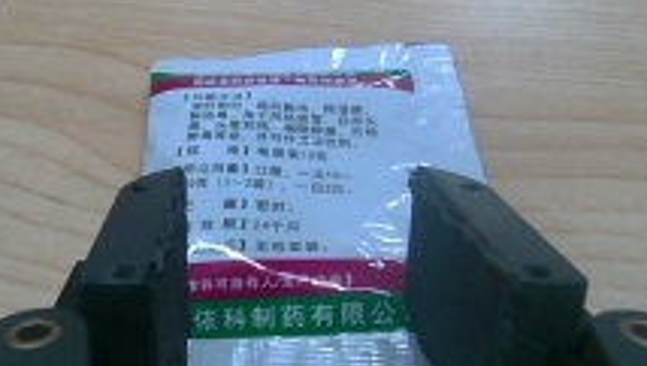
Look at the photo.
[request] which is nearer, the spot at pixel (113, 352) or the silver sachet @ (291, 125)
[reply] spot at pixel (113, 352)
